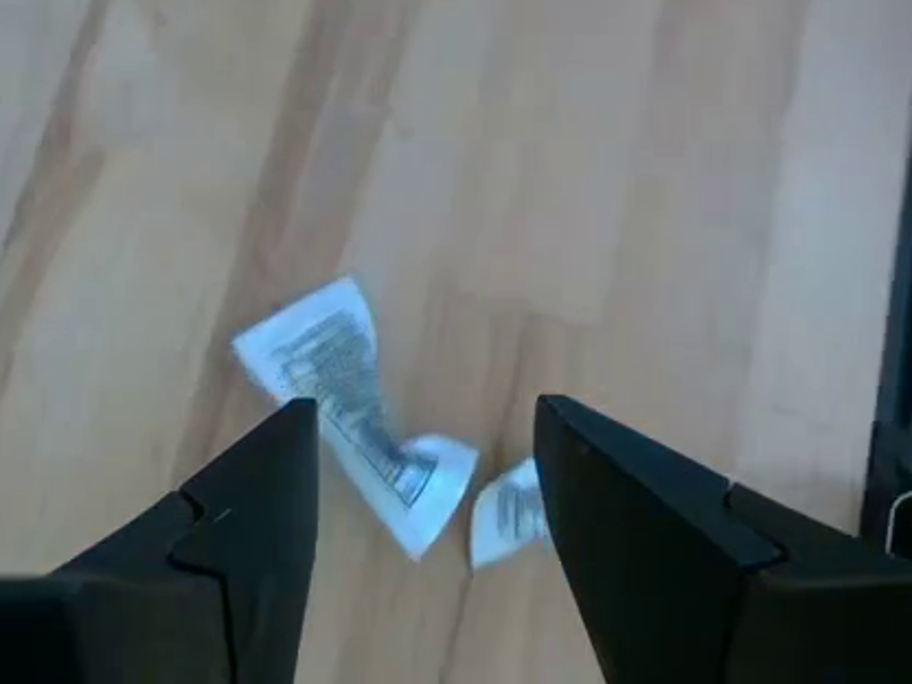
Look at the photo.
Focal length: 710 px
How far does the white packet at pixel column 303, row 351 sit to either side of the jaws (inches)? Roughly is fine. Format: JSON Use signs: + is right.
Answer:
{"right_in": -1}
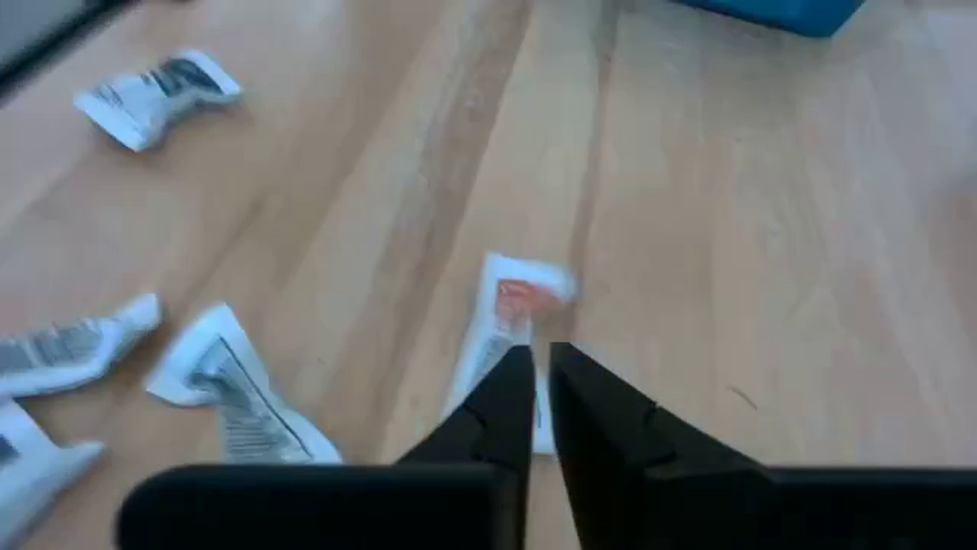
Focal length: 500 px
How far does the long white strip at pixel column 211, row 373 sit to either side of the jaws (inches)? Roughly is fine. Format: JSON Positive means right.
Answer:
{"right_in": -3}
